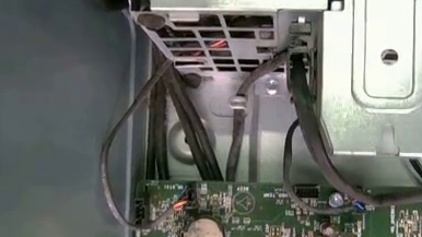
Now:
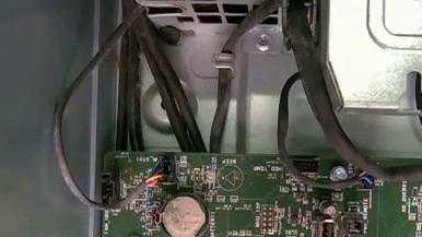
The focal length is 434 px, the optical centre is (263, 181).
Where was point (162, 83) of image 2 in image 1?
[186, 122]
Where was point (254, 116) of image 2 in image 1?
[264, 148]
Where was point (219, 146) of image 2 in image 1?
[234, 175]
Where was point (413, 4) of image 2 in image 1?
[387, 74]
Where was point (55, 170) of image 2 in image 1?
[101, 198]
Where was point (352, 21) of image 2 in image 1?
[340, 87]
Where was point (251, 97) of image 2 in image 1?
[262, 133]
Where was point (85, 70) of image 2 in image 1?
[124, 116]
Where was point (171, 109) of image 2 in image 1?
[193, 144]
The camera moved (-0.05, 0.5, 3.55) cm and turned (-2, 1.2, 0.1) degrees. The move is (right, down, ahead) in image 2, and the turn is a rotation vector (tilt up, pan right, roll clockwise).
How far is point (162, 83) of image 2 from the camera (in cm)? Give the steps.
In image 1: (186, 122)
Lens distortion: small
Without the rotation = (186, 122) rotated by (2, -1.2, -0.1) degrees = (176, 106)
Shift in y = 106 - 83 = 23 px
Pixels from centre = 106 - 181 = -75 px
Depth = (focal length · move down - pixels from centre · move ahead) / shift = (434 · 0.5 - (-75) · 3.55) / 23 = (217 - (-266.25)) / 23 = 483.25 / 23 = 21.0 cm
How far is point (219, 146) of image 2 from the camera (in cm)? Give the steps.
In image 1: (234, 175)
Lens distortion: small
Without the rotation = (234, 175) rotated by (2, -1.2, -0.1) degrees = (225, 160)
Shift in y = 160 - 146 = 14 px
Pixels from centre = 160 - 181 = -21 px
Depth = (focal length · move down - pixels from centre · move ahead) / shift = (434 · 0.5 - (-21) · 3.55) / 14 = (217 - (-74.55)) / 14 = 291.55 / 14 = 20.8 cm
